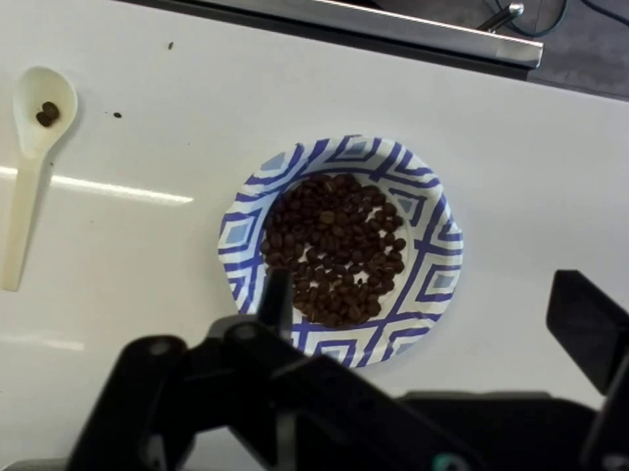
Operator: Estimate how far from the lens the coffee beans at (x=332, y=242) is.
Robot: 322 millimeters
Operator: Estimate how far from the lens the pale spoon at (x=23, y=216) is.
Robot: 314 millimeters
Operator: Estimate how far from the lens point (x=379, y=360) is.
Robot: 308 millimeters
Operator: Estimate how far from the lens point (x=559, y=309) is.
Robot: 150 millimeters
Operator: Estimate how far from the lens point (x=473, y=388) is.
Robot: 355 millimeters
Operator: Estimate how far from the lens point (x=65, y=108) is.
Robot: 305 millimeters
